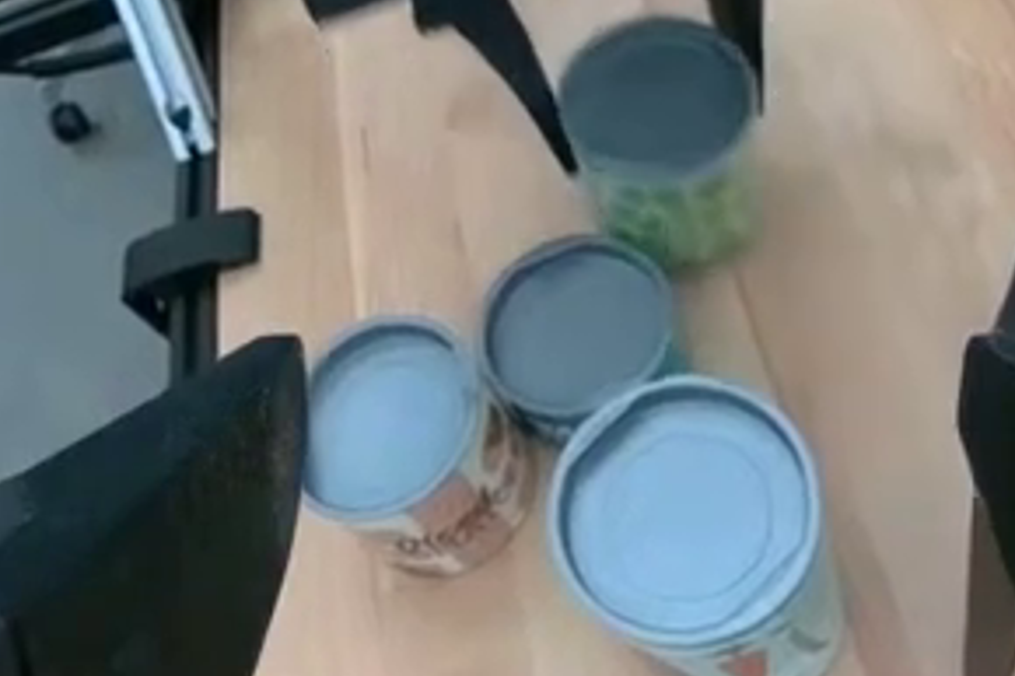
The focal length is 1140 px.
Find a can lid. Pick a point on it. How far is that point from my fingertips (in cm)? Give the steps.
Where the fingertips would meet: pixel (654, 374), depth: about 10.9 cm
Can lid: pixel (393, 380), depth: about 34.6 cm
Ahead = object depth - fingertip depth = 34.6 - 10.9 = 23.7 cm
Right of the fingertips: about -5.7 cm
Down from the fingertips: about 4.2 cm
Straight-line distance = sqrt(ahead^2 + right^2 + down^2) = sqrt(23.7^2 + (-5.7)^2 + 4.2^2) = 24.7 cm
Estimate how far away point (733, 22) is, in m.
0.363
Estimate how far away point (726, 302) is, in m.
0.388
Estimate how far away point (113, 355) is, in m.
1.545
